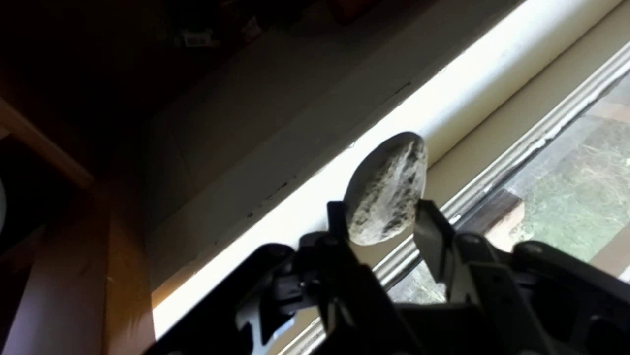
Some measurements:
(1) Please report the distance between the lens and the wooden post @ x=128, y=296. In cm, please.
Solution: 23.8 centimetres.
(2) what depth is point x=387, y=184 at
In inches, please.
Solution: 5.9 inches.
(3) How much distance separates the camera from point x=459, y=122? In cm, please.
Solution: 34.6 centimetres.
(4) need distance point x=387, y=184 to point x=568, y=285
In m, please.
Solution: 0.069 metres.
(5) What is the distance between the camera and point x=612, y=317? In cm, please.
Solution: 9.4 centimetres.
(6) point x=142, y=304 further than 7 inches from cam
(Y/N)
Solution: Y.
